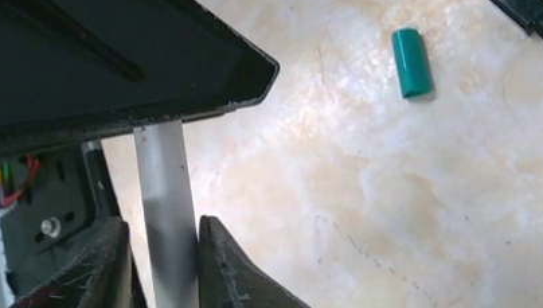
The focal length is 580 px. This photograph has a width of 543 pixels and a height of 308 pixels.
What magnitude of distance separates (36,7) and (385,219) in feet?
0.66

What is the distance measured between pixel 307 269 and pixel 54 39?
0.20 m

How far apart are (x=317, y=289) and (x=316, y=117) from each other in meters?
0.09

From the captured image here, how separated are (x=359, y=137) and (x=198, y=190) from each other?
102mm

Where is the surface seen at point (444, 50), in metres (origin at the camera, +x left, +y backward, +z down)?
(-0.076, -0.274, -0.046)

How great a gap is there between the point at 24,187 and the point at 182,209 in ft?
1.03

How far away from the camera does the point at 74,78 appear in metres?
0.12

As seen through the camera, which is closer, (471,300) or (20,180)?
(471,300)

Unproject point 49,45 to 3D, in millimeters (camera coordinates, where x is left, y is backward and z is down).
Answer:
(49, -122, -24)

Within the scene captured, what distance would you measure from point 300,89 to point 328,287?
3.98 inches

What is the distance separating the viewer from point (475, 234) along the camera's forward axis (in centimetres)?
25.8

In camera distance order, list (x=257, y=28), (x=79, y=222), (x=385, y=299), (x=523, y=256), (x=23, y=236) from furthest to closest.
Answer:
(x=23, y=236) → (x=79, y=222) → (x=257, y=28) → (x=385, y=299) → (x=523, y=256)

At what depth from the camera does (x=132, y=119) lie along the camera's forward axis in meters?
0.13

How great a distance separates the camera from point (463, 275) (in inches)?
10.18

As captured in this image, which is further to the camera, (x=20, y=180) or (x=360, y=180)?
(x=20, y=180)

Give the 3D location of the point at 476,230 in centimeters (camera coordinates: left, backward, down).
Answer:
(-8.4, -25.8, 3.2)

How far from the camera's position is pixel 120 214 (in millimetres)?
373

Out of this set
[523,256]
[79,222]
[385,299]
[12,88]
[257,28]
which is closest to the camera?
[12,88]

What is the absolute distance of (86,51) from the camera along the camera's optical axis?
0.413ft

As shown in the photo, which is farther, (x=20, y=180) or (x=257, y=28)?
(x=20, y=180)

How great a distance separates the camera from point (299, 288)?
11.72 inches

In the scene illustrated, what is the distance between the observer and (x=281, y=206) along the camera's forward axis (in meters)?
0.31

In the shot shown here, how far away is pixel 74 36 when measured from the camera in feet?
0.40
